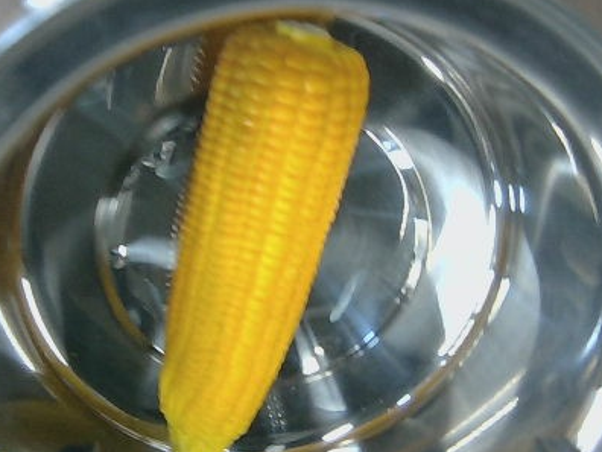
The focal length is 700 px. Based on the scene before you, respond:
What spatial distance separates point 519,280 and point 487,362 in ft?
0.119

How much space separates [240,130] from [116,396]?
13.0 centimetres

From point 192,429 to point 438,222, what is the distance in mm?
128

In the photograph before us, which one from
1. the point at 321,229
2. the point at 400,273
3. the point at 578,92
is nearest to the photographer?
the point at 578,92

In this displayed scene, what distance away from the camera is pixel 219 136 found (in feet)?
0.732

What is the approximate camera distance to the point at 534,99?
21.1 cm

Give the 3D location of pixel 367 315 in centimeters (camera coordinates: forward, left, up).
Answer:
(31.3, -2.9, -3.9)

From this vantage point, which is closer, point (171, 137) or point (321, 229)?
point (321, 229)

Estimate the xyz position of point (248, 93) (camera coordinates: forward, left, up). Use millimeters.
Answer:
(212, 16, 40)

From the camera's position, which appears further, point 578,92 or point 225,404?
point 225,404

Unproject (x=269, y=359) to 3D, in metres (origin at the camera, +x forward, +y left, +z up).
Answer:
(0.250, 0.011, -0.047)

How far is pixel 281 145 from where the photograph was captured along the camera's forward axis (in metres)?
0.215

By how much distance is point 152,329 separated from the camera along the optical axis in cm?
29.1

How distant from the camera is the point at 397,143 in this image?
28.1cm

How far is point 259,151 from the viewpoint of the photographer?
0.217m

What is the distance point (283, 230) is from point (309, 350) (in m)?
0.105

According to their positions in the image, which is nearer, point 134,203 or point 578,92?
point 578,92

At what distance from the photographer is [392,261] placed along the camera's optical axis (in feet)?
1.003

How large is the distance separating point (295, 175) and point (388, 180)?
0.083 metres

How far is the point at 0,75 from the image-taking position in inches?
6.09

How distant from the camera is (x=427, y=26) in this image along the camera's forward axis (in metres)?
0.180

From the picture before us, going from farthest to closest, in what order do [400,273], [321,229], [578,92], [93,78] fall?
[400,273] > [321,229] > [578,92] > [93,78]

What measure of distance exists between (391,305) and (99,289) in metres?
0.124
